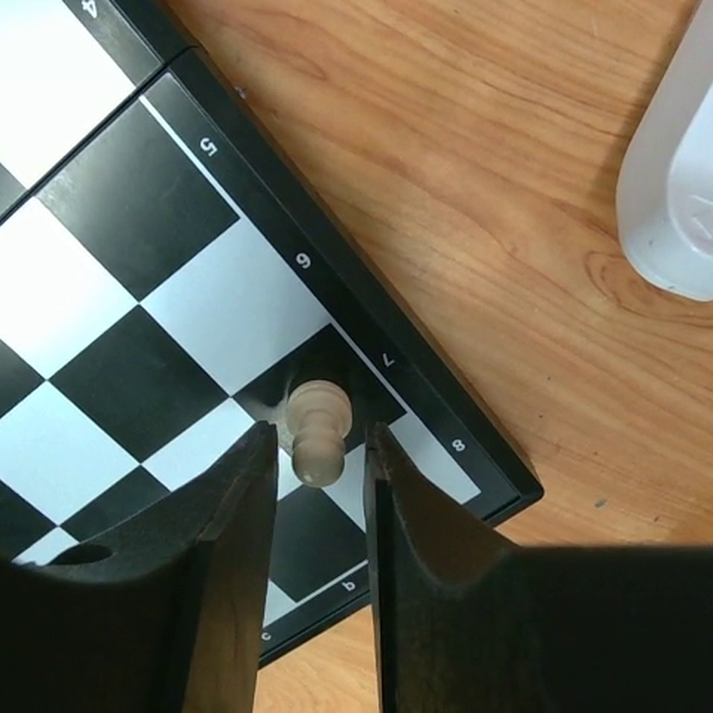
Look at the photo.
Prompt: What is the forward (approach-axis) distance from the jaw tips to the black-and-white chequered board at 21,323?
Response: 0.8 in

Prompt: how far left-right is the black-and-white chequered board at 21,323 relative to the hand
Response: left 2.8 in

